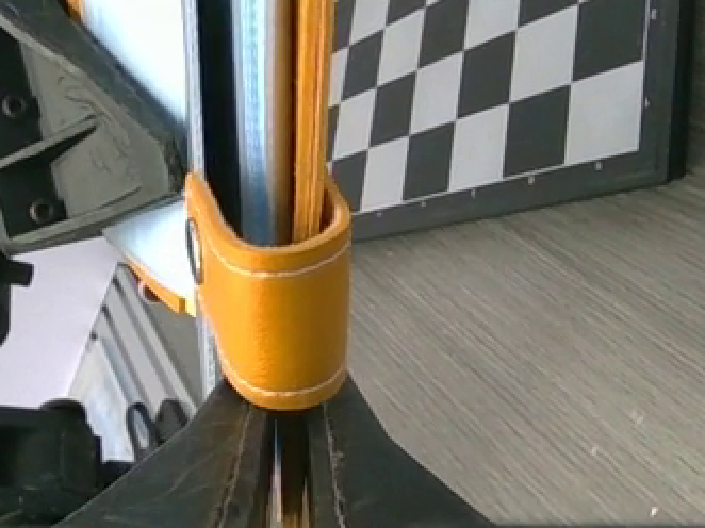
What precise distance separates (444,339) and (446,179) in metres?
0.076

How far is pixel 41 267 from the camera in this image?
0.819 meters

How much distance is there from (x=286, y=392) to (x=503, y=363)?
302 mm

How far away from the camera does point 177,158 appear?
0.198 metres

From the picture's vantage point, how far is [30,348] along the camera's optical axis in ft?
2.778

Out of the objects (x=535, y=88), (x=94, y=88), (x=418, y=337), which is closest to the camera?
(x=94, y=88)

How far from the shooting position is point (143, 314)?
0.772 m

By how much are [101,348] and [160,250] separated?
0.650 metres

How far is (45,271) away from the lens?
0.822 m

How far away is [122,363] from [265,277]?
0.713 meters

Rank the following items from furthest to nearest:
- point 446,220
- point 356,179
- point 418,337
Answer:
point 356,179 > point 418,337 > point 446,220

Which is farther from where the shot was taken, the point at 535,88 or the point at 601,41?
the point at 535,88

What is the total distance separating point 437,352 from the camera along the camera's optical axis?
44.2 centimetres

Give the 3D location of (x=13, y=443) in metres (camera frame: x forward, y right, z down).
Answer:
(0.515, -0.194, 0.103)

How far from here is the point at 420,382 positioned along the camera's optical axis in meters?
0.447

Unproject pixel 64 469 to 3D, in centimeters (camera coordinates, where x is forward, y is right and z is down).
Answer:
(52.2, -16.6, 11.8)

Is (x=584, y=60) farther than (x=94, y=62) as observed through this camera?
Yes

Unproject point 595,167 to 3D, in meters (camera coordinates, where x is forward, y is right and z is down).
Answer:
(0.358, 0.093, -0.037)

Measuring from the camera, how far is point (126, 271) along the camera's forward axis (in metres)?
0.829

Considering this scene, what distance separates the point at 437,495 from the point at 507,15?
36.5 cm

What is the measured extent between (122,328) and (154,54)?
624 millimetres

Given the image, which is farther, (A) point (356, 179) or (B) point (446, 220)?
(A) point (356, 179)

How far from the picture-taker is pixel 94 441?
0.553 meters
